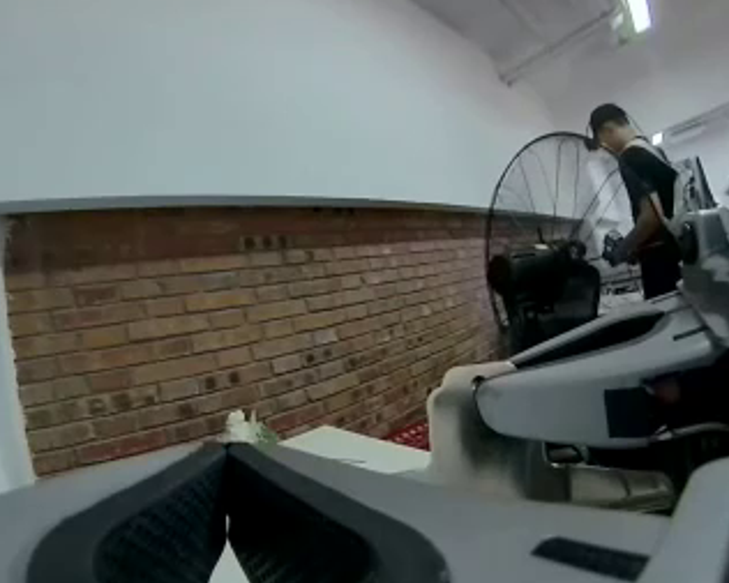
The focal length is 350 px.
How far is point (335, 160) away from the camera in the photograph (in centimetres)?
122.1

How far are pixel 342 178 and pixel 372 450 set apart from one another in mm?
890

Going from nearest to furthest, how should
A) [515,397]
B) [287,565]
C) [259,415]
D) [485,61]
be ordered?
1. [287,565]
2. [515,397]
3. [259,415]
4. [485,61]

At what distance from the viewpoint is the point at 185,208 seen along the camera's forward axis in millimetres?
921

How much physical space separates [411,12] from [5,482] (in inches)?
125.06

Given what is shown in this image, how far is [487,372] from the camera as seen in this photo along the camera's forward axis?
0.179 metres

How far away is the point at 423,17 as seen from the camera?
7.700 feet

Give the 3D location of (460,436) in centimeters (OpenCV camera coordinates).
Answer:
(5.0, 7.0, 17.6)

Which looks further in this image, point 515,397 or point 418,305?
point 418,305

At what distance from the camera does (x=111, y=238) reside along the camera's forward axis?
745 mm

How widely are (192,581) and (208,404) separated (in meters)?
0.931

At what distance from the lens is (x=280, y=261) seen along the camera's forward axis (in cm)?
114.6

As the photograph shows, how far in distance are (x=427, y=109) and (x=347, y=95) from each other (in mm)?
687

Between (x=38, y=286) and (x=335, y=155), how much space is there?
3.457 feet

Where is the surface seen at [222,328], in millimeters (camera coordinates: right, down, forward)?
(-403, 113, 953)

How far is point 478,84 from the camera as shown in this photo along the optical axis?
2.721m

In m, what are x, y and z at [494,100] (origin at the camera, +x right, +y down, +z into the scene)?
(1.200, -1.575, 2.903)

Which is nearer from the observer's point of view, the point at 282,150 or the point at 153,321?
the point at 153,321

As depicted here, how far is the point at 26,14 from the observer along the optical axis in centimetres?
47.1

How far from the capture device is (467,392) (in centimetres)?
17.9

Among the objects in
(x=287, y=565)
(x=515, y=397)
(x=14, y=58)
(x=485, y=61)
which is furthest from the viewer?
(x=485, y=61)

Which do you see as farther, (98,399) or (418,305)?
(418,305)

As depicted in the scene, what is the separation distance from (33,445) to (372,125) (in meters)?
1.626
